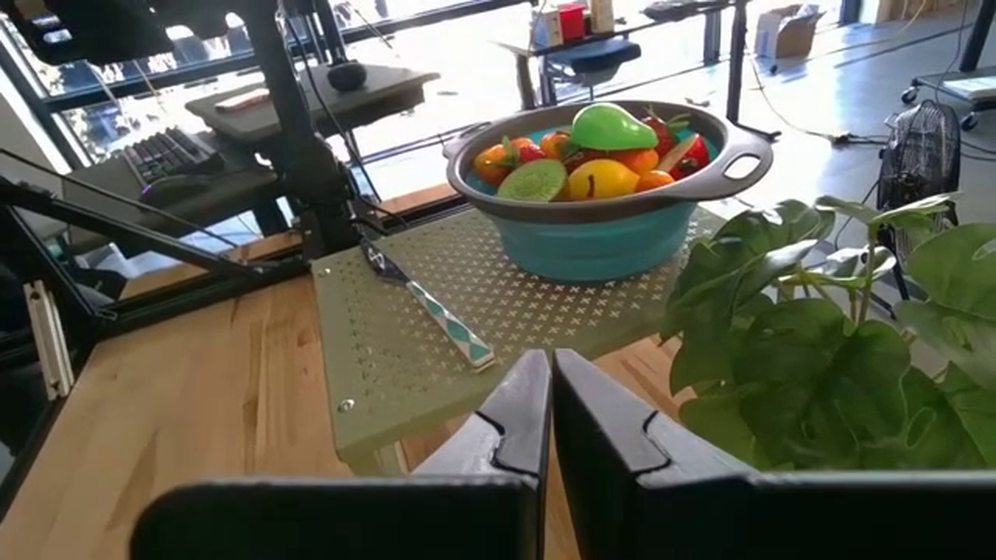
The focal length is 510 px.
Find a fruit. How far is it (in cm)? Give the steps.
Position in the image: (599, 140)
Edges: (571, 126), (648, 126)
Size in the image = 648 − 571 = 77 px
Actual size ≈ 5.3 cm
Depth = focal length × actual size ÷ size in the image = 510 × 5.3 ÷ 77 = 35.1 cm
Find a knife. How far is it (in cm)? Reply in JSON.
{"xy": [438, 313], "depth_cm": 33.8}
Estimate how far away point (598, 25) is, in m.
2.33
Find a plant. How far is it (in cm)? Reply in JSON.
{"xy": [825, 329], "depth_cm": 21.6}
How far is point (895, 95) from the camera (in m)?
3.16
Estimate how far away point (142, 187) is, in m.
0.97
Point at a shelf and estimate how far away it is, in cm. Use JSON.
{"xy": [391, 374], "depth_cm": 30.8}
